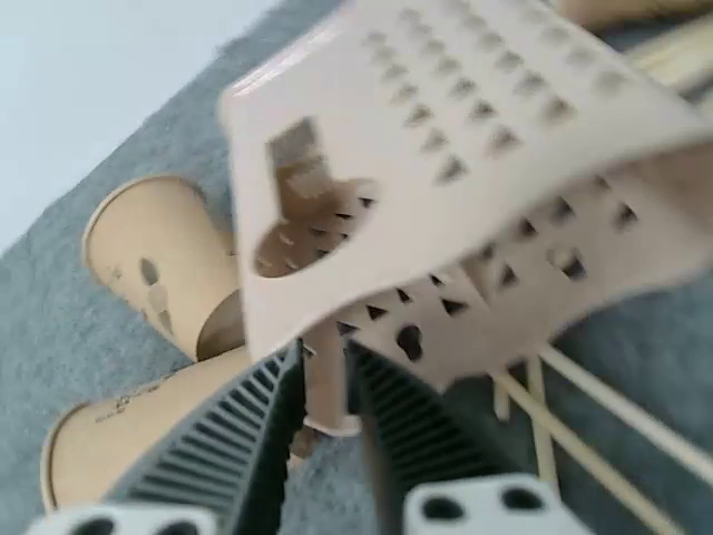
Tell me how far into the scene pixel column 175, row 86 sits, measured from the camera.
Roughly 15.5 in.
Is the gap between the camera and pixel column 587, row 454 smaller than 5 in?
No.
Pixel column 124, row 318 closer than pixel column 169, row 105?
Yes.
